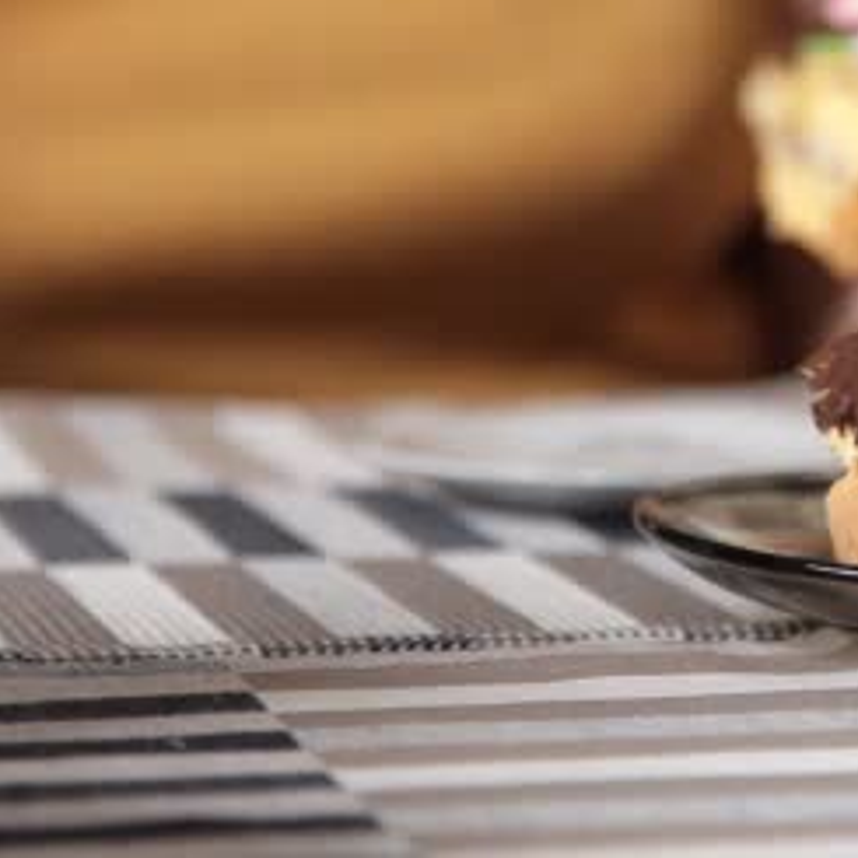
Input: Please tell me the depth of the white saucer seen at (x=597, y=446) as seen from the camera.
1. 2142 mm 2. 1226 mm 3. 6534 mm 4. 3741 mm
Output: 2.
